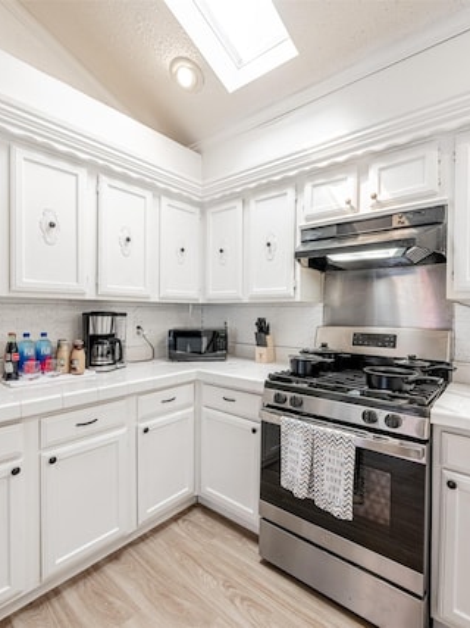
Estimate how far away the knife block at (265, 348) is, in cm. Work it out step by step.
Opposite edges: (266, 335), (266, 363)
Real size ≈ 21.4 cm
Apparent size = 363 - 335 = 28 px
Focal length ≈ 360 px
Distance = focal length × real size / apparent size = 360 × 21.4 / 28 = 275.1 cm
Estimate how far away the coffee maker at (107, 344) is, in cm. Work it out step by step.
Opposite edges: (104, 310), (104, 370)
Real size ≈ 38.8 cm
Apparent size = 370 - 310 = 60 px
Distance = focal length × real size / apparent size = 360 × 38.8 / 60 = 232.8 cm
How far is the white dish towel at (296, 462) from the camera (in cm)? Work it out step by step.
Opposite edges: (296, 419), (296, 497)
Real size ≈ 37.0 cm
Apparent size = 497 - 419 = 78 px
Distance = focal length × real size / apparent size = 360 × 37.0 / 78 = 170.8 cm
